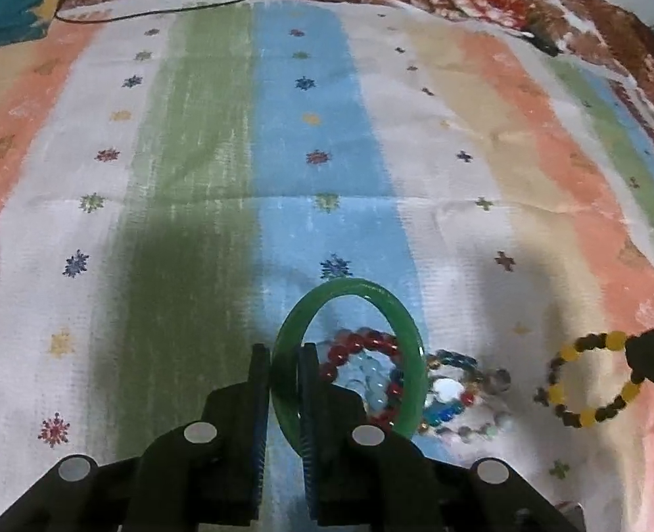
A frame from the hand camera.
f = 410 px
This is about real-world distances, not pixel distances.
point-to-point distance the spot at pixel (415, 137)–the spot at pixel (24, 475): 42 cm
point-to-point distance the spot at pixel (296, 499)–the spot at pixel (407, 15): 67 cm
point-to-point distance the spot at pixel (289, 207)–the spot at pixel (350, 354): 12 cm
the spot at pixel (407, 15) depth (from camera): 56 cm
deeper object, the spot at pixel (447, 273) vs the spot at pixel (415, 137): The spot at pixel (415, 137)
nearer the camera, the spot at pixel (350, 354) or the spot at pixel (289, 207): The spot at pixel (350, 354)
